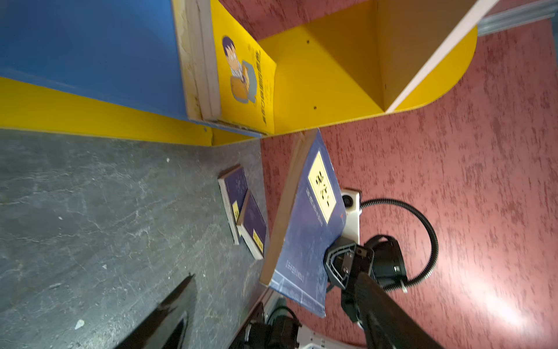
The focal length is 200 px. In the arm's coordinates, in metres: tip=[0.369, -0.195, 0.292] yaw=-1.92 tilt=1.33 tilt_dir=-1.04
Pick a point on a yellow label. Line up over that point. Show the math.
Yellow label: at (322, 187)
Where the gripper would land: left of the picture
Error right in the picture: about 0.098 m
Error up in the picture: about 0.074 m
Picture right, in the arm's axes = (cos(yaw), sin(yaw)) = (cos(-1.92), sin(-1.92)) = (-0.342, -0.940)
Picture up, in the arm's axes = (-sin(yaw), cos(yaw)) = (0.940, -0.342)
Move = error right * picture right + error up * picture up = 0.098 * (-0.342, -0.940) + 0.074 * (0.940, -0.342) = (0.036, -0.117) m
Target = tip + move = (0.369, -0.195) + (0.036, -0.117) = (0.405, -0.312) m
Length of the move = sqrt(0.036^2 + (-0.117)^2) = 0.122 m
Already lined up (within 0.02 m)? 0.122 >= 0.02, so no
